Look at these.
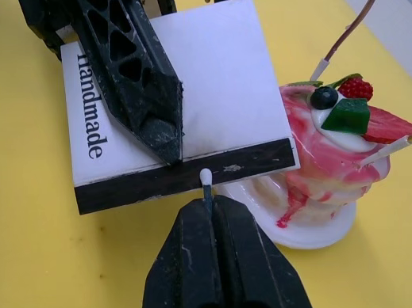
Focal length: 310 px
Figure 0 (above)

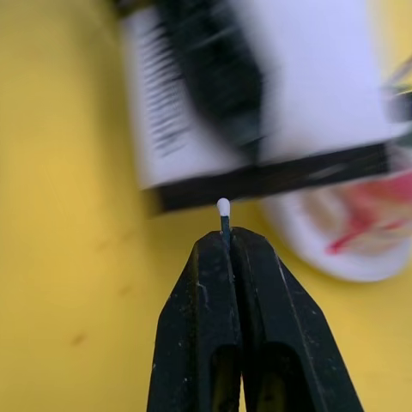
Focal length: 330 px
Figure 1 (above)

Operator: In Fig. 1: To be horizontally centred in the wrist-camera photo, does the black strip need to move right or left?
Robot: Left
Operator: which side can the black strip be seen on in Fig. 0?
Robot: Left
